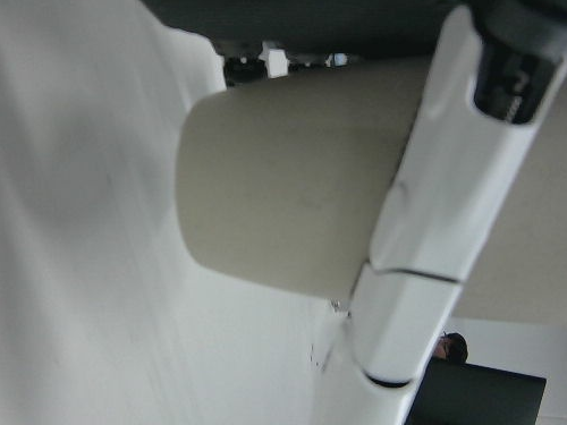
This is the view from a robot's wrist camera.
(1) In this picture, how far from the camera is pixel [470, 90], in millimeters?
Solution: 73 mm.
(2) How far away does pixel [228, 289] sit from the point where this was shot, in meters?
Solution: 0.328 m.
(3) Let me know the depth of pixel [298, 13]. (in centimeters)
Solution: 9.0 cm.
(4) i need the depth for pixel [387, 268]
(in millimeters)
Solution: 90 mm.
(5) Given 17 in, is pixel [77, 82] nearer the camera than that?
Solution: Yes.
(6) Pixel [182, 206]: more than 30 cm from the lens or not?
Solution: No.
